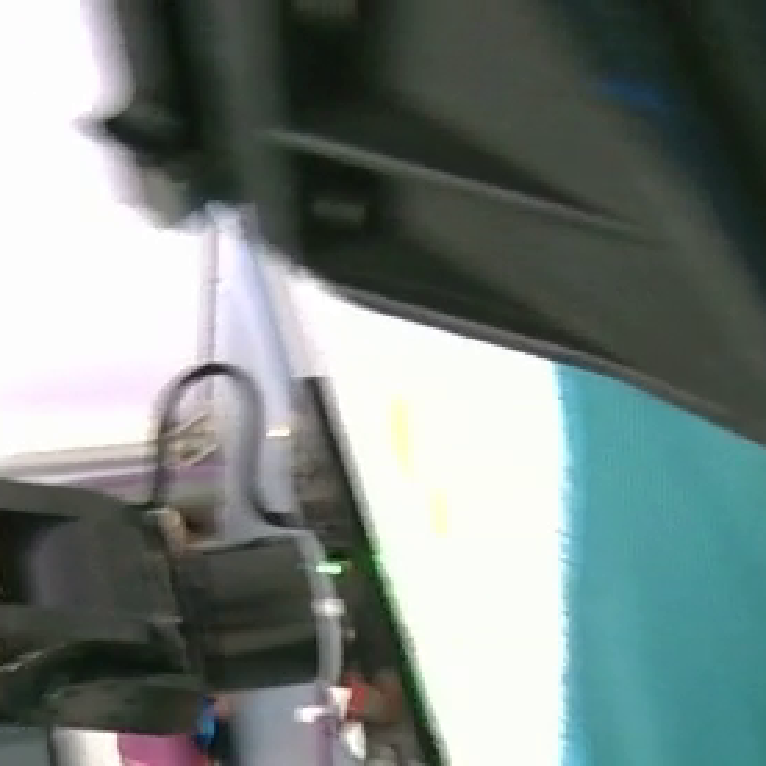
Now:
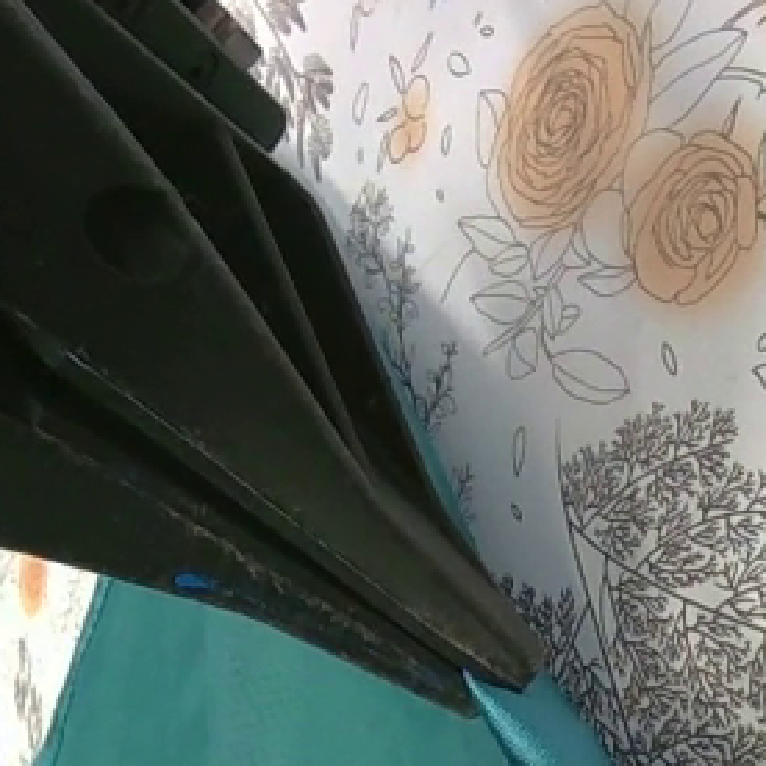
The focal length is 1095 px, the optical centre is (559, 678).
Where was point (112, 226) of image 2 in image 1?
moved
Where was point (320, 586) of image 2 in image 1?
moved
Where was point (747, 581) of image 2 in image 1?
out of view
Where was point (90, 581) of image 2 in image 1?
[504, 498]
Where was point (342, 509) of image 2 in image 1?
moved
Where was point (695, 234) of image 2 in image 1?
out of view
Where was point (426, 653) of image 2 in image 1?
moved
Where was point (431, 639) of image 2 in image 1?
moved
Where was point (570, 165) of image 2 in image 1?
out of view
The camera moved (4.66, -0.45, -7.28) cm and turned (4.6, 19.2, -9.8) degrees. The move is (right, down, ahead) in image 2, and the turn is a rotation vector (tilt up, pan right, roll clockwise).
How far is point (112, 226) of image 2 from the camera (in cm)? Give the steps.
Same point in image 1: it moved, so can't triangulate
Depth by eye ≈ 9.6 cm
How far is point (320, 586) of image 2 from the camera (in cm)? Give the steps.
Same point in image 1: it moved, so can't triangulate
Depth by eye ≈ 13.1 cm
